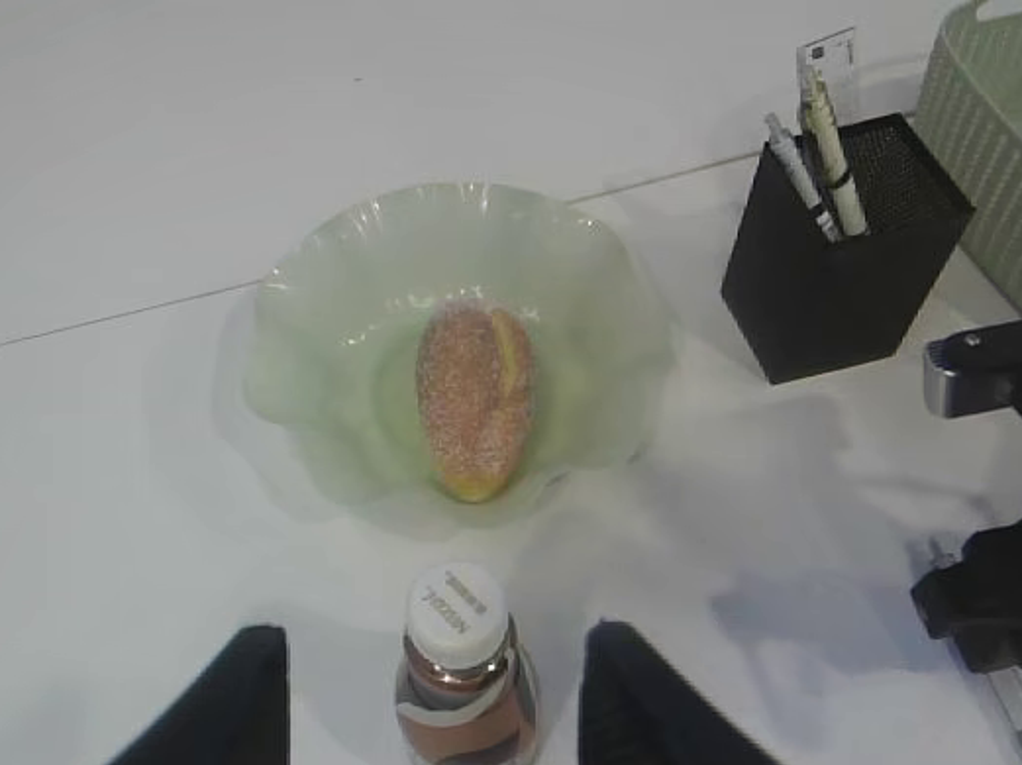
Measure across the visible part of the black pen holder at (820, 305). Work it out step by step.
True size ≈ 12.7 cm
Edges: (724, 279), (969, 214)
Size in pixels = √((969 − 724)² + (279 − 214)²) = 253 px
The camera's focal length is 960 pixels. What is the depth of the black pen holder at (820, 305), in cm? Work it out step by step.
Depth = focal length × true size / size in pixels = 960 × 12.7 / 253 = 48.2 cm
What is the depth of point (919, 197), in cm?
48.1
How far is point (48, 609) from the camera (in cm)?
49.2
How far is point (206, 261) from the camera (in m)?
0.61
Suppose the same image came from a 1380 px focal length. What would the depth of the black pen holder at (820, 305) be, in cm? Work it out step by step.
Depth = focal length × true size / size in pixels = 1380 × 12.7 / 253 = 69.3 cm
